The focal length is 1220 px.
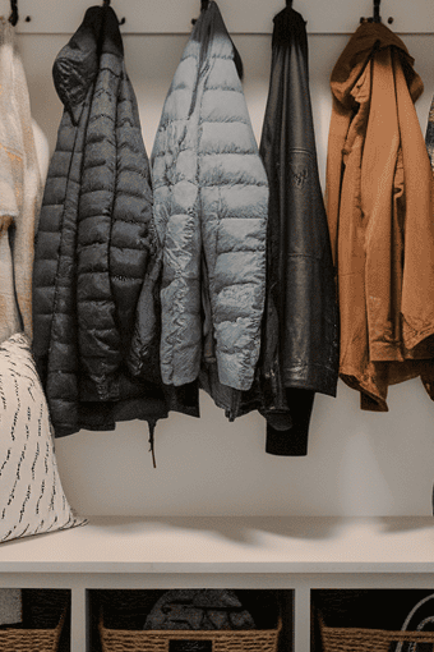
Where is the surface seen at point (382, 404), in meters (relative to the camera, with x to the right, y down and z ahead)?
(0.39, 0.18, 2.93)

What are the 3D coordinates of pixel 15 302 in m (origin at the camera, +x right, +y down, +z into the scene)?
(-0.47, -0.06, 2.85)

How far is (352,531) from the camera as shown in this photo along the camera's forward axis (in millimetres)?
2953

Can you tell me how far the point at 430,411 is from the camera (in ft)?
10.2

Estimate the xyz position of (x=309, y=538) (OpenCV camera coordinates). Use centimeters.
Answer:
(21, 49, 288)

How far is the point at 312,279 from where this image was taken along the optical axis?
2.81 m

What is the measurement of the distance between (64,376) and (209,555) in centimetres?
52

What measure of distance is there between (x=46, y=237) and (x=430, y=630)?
4.06ft

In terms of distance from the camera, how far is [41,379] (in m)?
2.87

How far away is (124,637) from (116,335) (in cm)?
66

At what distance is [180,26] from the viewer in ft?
9.75

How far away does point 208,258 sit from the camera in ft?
9.11

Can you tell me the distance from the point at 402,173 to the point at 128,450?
3.17 feet

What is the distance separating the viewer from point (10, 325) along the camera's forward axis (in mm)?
2837

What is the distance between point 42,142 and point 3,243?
312mm

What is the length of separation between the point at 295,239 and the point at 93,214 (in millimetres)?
469

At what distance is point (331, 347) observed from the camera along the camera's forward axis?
2877 mm

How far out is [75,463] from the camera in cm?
307
